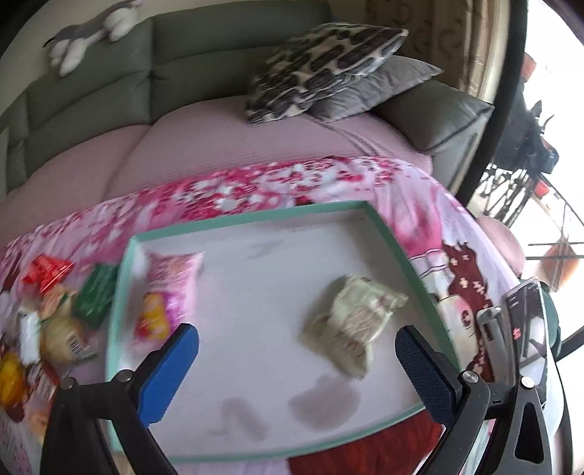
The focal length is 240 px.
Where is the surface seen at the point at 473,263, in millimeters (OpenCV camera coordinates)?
(247, 29, 253)

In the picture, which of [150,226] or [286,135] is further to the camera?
[286,135]

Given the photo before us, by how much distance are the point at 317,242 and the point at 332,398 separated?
16.7cm

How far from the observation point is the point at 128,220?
0.961 feet

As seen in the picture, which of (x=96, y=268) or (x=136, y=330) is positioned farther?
(x=96, y=268)

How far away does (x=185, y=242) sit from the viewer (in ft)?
0.842

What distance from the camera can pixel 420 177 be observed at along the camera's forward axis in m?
0.389

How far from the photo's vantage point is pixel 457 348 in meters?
0.177

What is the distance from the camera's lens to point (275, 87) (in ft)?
1.527

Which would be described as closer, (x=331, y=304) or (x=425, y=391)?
(x=425, y=391)

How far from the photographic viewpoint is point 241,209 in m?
0.304

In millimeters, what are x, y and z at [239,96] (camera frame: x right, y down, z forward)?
(-187, -504, 724)

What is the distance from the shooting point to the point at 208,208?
11.98 inches

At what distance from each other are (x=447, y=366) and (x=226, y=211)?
11.34 inches

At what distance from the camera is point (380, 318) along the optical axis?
18.4 centimetres

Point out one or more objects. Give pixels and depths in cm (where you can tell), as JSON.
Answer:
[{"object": "plain grey cushion", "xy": [372, 87], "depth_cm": 48.6}, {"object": "bright window", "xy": [552, 176]}]

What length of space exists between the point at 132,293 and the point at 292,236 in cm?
19.3

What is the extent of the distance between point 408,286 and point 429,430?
0.145 metres
